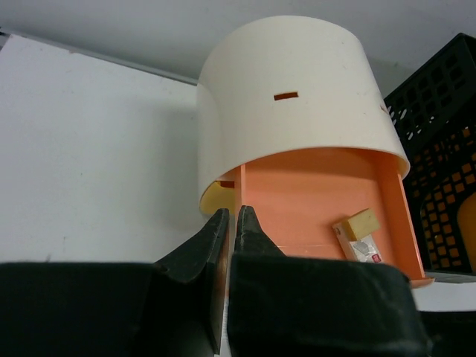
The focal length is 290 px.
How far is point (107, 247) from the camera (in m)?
0.384
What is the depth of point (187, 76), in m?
0.558
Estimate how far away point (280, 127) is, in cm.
24.6
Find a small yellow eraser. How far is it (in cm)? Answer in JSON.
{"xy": [362, 223], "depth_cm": 27.6}
